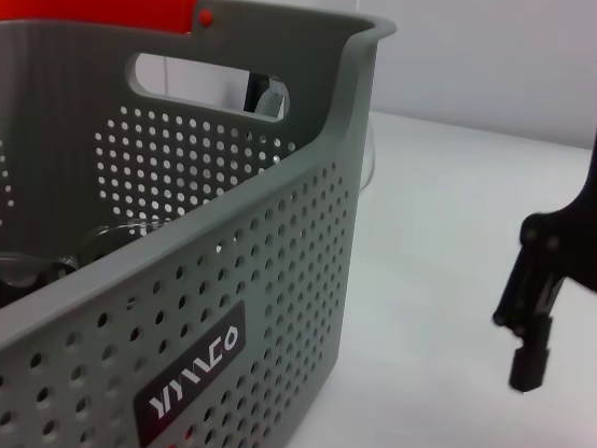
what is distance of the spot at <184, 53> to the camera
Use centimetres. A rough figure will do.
It's roughly 39 centimetres from the lens.
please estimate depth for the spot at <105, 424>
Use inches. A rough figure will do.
It's 7 inches away.
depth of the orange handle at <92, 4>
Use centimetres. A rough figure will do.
I'd say 40 centimetres.
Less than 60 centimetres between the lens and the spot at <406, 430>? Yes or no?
Yes.
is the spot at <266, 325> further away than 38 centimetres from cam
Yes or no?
No.
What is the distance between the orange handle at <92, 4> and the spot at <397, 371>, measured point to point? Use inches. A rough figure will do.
Looks like 11 inches.
